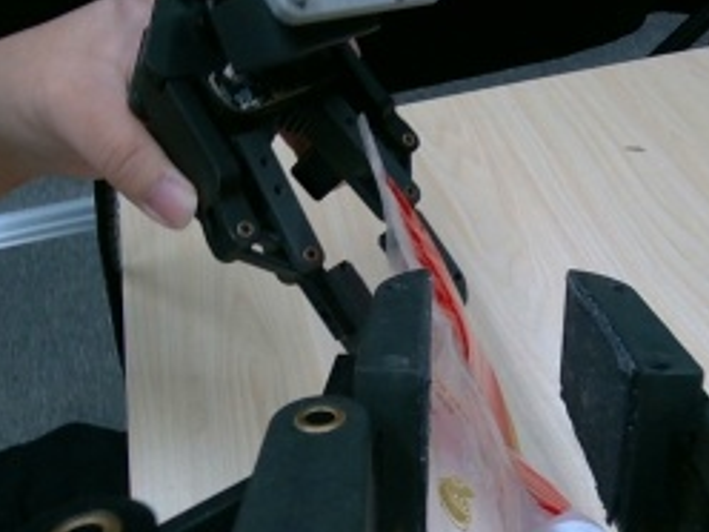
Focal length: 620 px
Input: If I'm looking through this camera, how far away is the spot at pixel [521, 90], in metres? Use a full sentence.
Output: The spot at pixel [521, 90] appears at a camera distance of 0.516 metres.
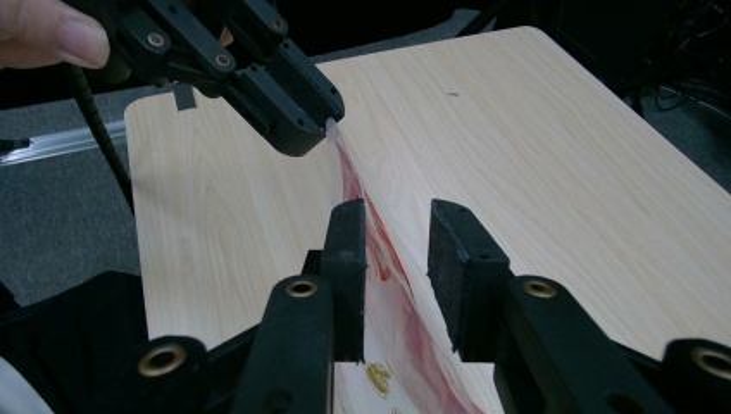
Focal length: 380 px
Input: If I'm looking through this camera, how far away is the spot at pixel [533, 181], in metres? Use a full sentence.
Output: The spot at pixel [533, 181] appears at a camera distance of 0.404 metres.
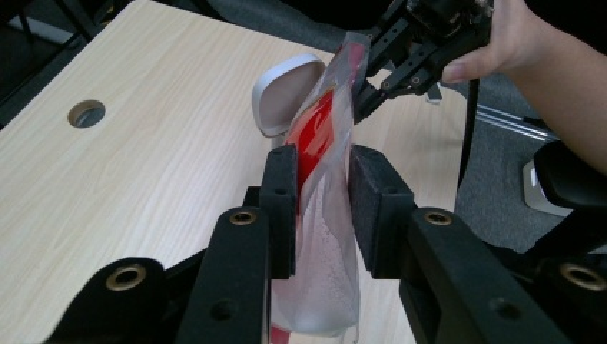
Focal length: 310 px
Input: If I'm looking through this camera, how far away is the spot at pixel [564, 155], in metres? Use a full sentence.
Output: The spot at pixel [564, 155] appears at a camera distance of 0.383 metres.
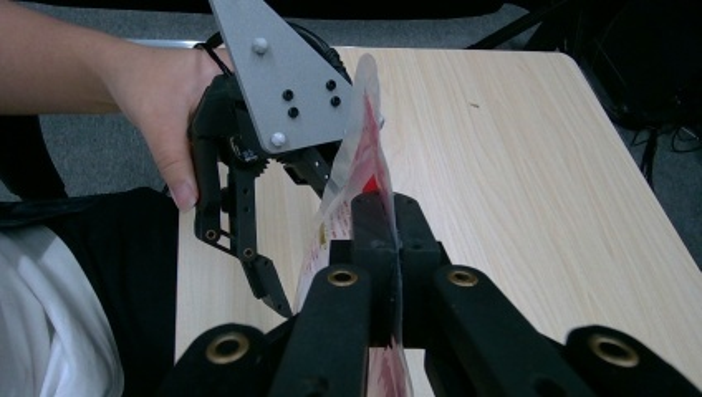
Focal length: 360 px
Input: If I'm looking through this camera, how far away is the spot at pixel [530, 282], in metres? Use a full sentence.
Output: The spot at pixel [530, 282] appears at a camera distance of 0.394 metres.
